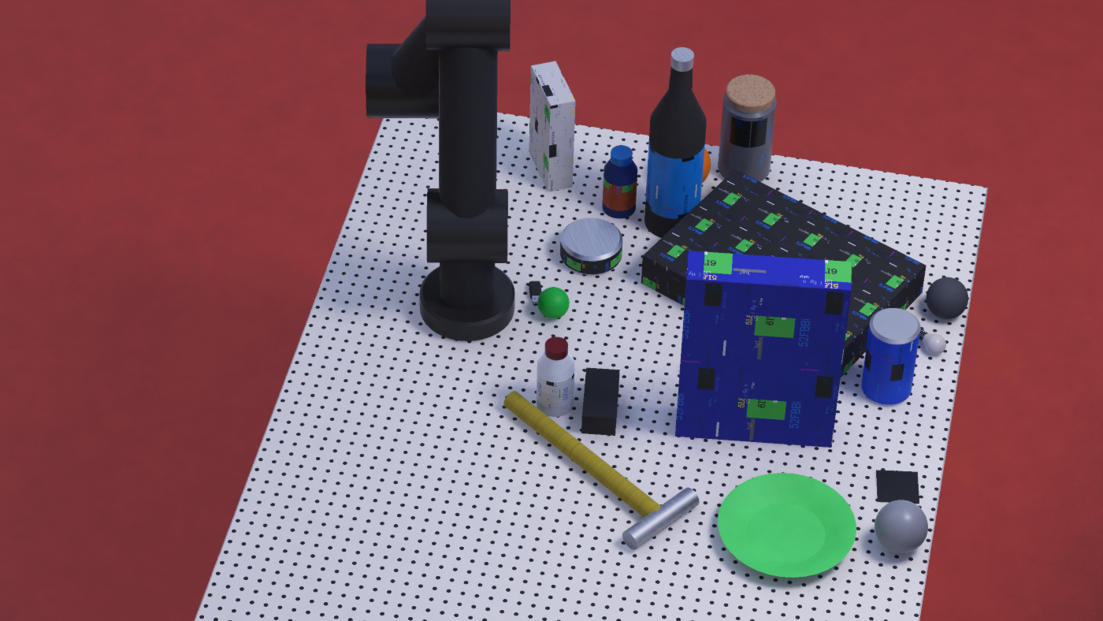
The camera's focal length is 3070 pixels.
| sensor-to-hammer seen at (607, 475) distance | 13 feet |
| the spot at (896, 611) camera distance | 12 feet |
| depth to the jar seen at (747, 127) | 14 feet |
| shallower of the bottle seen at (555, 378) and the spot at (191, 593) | the bottle seen at (555, 378) |
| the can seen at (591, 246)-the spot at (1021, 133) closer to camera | the can seen at (591, 246) |
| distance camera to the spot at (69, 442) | 16 feet |
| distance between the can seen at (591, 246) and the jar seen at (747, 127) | 1 foot |
